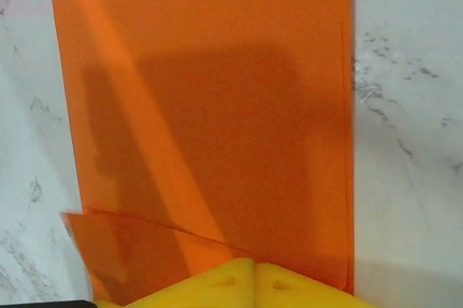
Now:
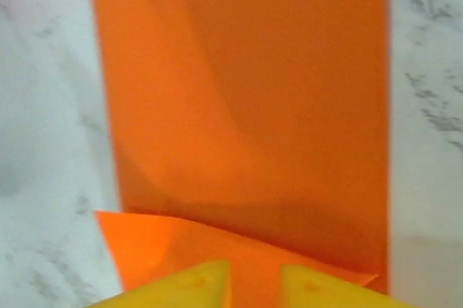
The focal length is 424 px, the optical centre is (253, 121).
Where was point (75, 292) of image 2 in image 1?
[33, 283]
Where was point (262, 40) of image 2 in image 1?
[196, 12]
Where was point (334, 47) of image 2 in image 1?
[263, 16]
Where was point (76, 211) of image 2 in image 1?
[31, 200]
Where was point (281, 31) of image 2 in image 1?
[214, 2]
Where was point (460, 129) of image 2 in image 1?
[383, 98]
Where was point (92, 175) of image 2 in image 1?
[45, 161]
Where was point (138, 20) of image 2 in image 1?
out of view
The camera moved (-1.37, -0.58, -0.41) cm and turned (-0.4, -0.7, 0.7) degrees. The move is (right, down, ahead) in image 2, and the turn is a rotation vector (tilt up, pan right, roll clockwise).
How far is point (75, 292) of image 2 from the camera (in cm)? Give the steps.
Match in image 1: (33, 283)
Lens distortion: small
With the camera's turn undone = (33, 283) rotated by (0.4, 0.7, -0.7) degrees = (42, 281)
Disparity in x = 42 - 75 = -33 px
Pixels from centre = 42 - 253 = -211 px
Depth = (focal length × move right - pixels from centre × move ahead) / disparity = (424 × (-1.37) - (-211) × (-0.41)) / (-33) = (-580.88 - 86.51) / (-33) = -667.39 / (-33) = 20.2 cm
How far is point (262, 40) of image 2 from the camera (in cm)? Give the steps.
Match in image 1: (196, 12)
Lens distortion: small
With the camera's turn undone = (196, 12) rotated by (0.4, 0.7, -0.7) degrees = (200, 10)
Disparity in x = 200 - 262 = -62 px
Pixels from centre = 200 - 253 = -53 px
Depth = (focal length × move right - pixels from centre × move ahead) / disparity = (424 × (-1.37) - (-53) × (-0.41)) / (-62) = (-580.88 - 21.73) / (-62) = -602.61 / (-62) = 9.7 cm
